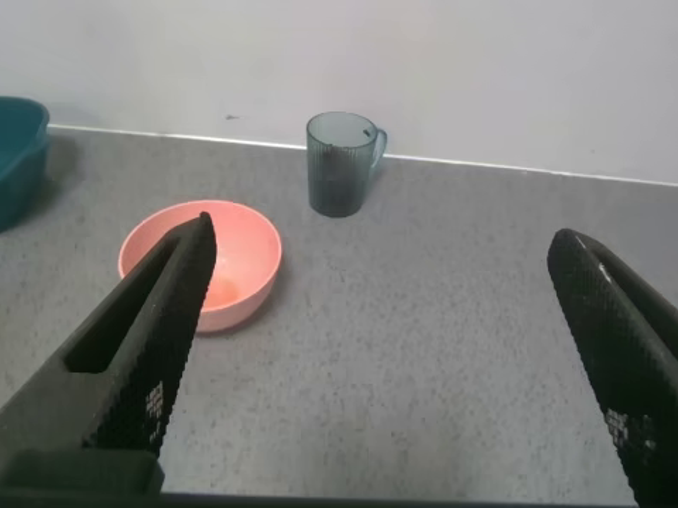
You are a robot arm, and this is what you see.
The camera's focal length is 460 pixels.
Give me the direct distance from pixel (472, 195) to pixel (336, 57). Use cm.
26.7
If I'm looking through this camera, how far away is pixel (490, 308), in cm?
50.1
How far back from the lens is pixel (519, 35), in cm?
58.8
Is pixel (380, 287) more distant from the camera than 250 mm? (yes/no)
Yes
